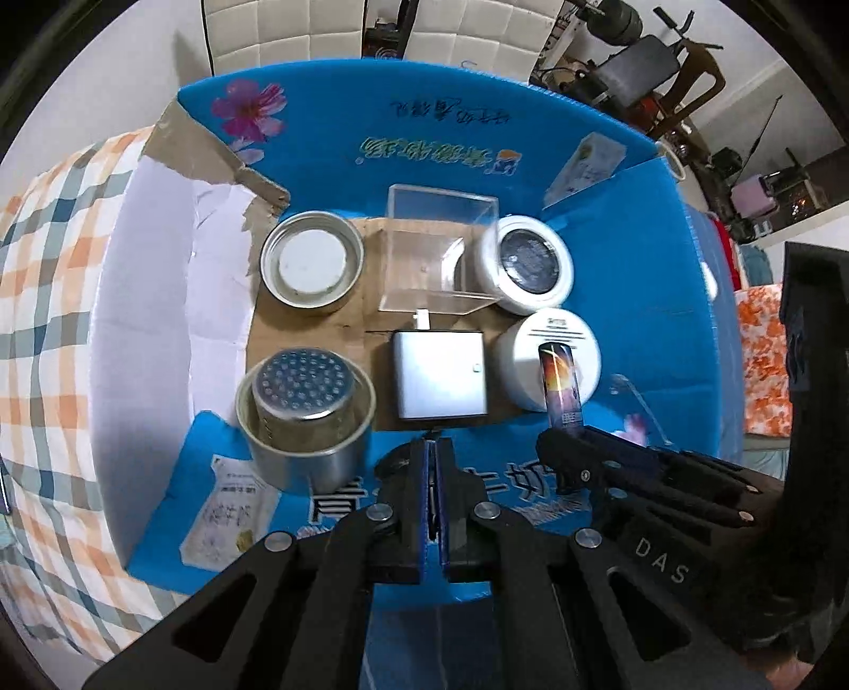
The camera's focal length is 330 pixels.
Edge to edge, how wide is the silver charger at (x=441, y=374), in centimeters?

5.3 cm

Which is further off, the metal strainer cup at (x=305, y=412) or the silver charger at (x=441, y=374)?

the silver charger

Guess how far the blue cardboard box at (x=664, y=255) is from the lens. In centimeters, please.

17.1 cm

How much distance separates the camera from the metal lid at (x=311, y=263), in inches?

7.1 in

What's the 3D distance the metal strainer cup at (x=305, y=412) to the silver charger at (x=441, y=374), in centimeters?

8.4 cm

